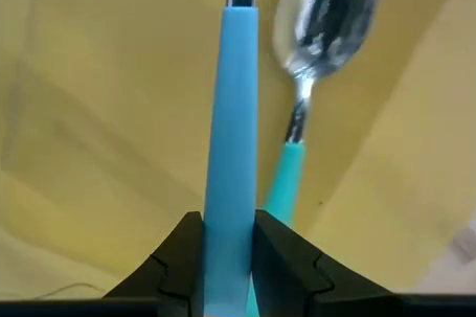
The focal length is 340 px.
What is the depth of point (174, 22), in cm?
15.1
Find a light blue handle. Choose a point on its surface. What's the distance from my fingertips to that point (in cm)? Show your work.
Where the fingertips would meet: pixel (233, 230), depth: about 10.9 cm
Light blue handle: pixel (233, 144), depth: about 9.3 cm
Ahead = object depth - fingertip depth = 9.3 - 10.9 = -1.6 cm
Right of the fingertips: about -0.1 cm
Down from the fingertips: about -2.6 cm
Distance = sqrt(ahead^2 + right^2 + down^2) = sqrt((-1.6)^2 + (-0.1)^2 + (-2.6)^2) = 3.1 cm
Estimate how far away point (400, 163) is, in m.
0.164
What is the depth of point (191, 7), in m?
0.148
